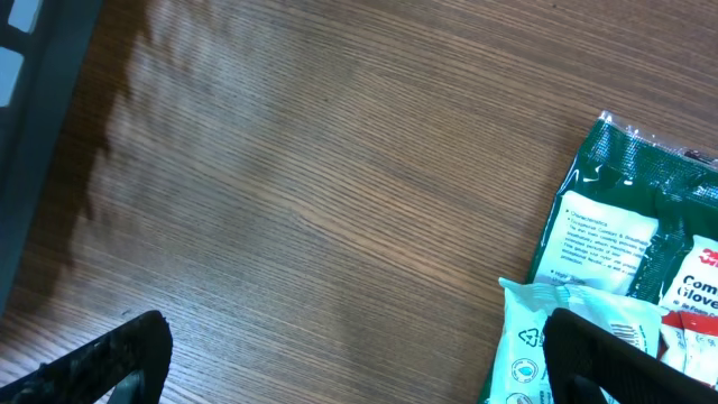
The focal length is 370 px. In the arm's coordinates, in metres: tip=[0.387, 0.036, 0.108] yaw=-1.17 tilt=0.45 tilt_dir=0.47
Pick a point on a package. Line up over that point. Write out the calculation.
Package: pixel (626, 315)
Going straight down, the gripper lands at: (365, 259)
Offset right in the picture ≈ 0.135 m
Offset up in the picture ≈ -0.023 m
Picture right, in the arm's axes = (cos(yaw), sin(yaw)) = (cos(-1.17), sin(-1.17)) = (0.390, -0.921)
Picture up, in the arm's axes = (-sin(yaw), cos(yaw)) = (0.921, 0.390)
Move = offset right * picture right + offset up * picture up = 0.135 * (0.390, -0.921) + (-0.023) * (0.921, 0.390) = (0.031, -0.133) m
Goal = tip + move = (0.387, 0.036) + (0.031, -0.133) = (0.418, -0.097) m
Distance to move = sqrt(0.031^2 + (-0.133)^2) = 0.137 m
Lined up before the move (within 0.02 m)? 0.137 >= 0.02, so no
